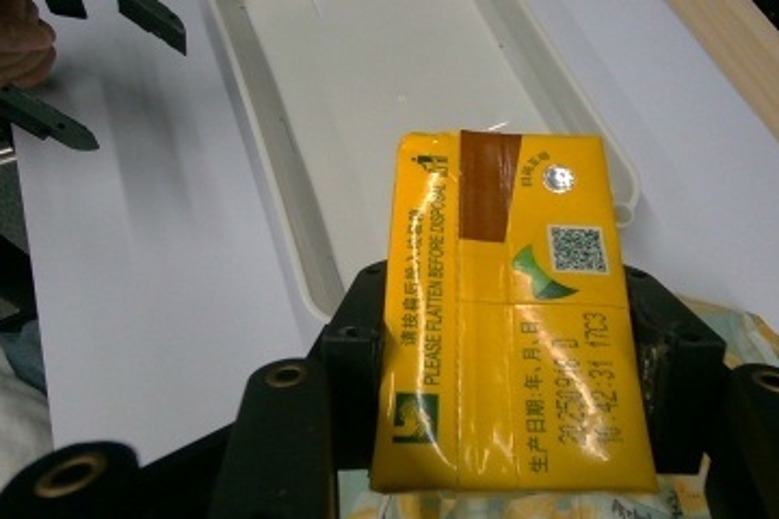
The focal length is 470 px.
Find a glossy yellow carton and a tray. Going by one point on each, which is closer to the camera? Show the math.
Glossy yellow carton: pixel (509, 405), depth ≈ 7.3 cm
Tray: pixel (353, 72), depth ≈ 35.0 cm
Compare the depths: 7.3 < 35.0
Answer: glossy yellow carton
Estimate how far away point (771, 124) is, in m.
0.337
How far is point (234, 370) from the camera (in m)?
0.276
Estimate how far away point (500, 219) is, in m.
0.086
